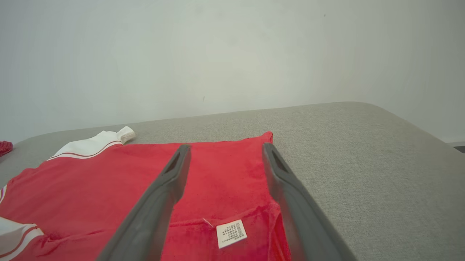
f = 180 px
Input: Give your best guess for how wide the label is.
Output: approximately 27 mm
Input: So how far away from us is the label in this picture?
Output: approximately 166 mm
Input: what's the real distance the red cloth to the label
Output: approximately 187 mm
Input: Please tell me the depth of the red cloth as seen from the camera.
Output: approximately 239 mm
